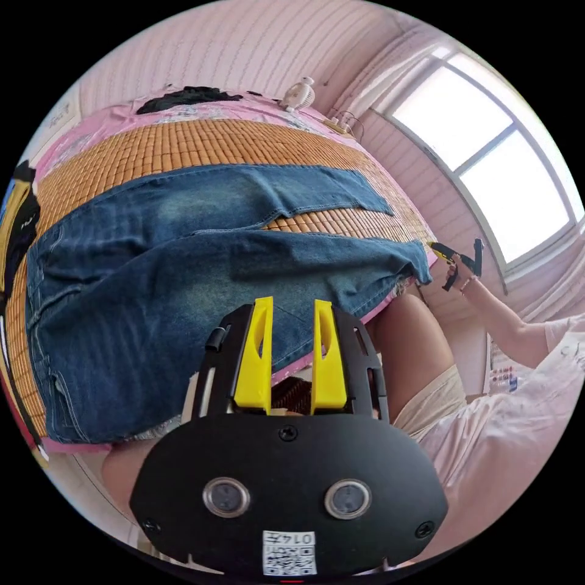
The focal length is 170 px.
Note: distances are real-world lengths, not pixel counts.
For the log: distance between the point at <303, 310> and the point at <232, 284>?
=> 0.113 m
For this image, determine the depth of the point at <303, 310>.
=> 0.265 m
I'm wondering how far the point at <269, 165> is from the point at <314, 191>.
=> 0.151 m
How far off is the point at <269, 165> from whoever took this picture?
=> 0.398 m
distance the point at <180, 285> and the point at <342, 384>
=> 0.214 m
